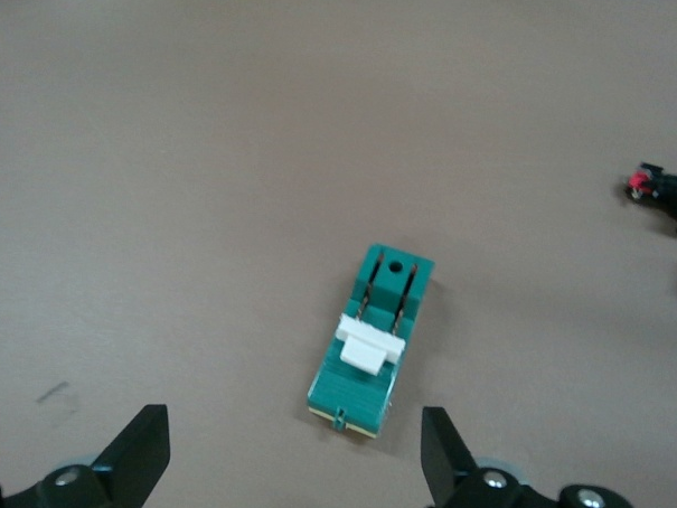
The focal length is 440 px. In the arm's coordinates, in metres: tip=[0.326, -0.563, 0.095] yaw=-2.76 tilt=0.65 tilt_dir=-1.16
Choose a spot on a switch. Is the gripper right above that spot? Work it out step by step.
Switch: at (372, 342)
Going straight down, the gripper lands at: (310, 469)
Gap right in the picture ≈ 0.036 m
Gap up in the picture ≈ 0.058 m
Picture right, in the arm's axes = (cos(yaw), sin(yaw)) = (cos(-2.76), sin(-2.76)) = (-0.928, -0.372)
Picture up, in the arm's axes = (-sin(yaw), cos(yaw)) = (0.372, -0.928)
Move = gap right · picture right + gap up · picture up = 0.036 · (-0.928, -0.372) + 0.058 · (0.372, -0.928) = (-0.012, -0.067) m
Goal = tip + move = (0.326, -0.563) + (-0.012, -0.067) = (0.314, -0.630) m
Length of the move = √((-0.012)² + (-0.067)²) = 0.068 m
Lined up (within 0.02 m)? 0.068 ≥ 0.02, so no
